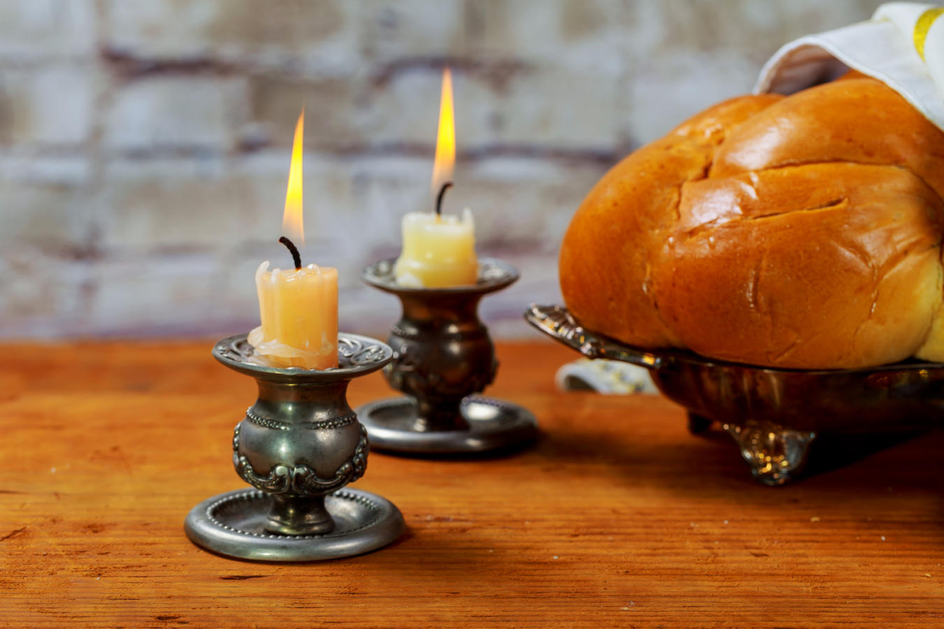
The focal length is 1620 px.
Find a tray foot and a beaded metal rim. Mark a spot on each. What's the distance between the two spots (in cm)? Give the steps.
Tray foot: at (772, 451), depth ~ 49.6 cm
Beaded metal rim: at (278, 547), depth ~ 42.1 cm
Gap in the image plane ~ 14.3 cm
Depth gap = 49.6 - 42.1 = 7.5 cm
Total distance = sqrt(gap in the image plane**2 + depth gap**2) = sqrt(14.3**2 + 7.5**2) = 16.1 cm
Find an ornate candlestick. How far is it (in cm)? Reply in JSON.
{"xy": [297, 465], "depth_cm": 42.2}
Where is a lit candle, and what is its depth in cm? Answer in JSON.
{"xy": [297, 292], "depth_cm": 41.7}
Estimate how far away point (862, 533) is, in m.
0.459
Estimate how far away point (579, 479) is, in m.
0.502
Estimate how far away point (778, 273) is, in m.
0.452
